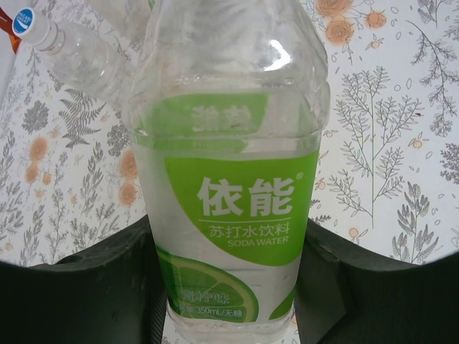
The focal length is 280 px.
Q1. Teleop here, how wide is the green label @ (247,206) so I can set the jaws?
A1. 37 mm

Q2. How far back from the lens is the bottle @ (225,114)?
A2. 68 mm

Q3. How far back from the lens is the green label @ (247,206)?
A3. 77 mm

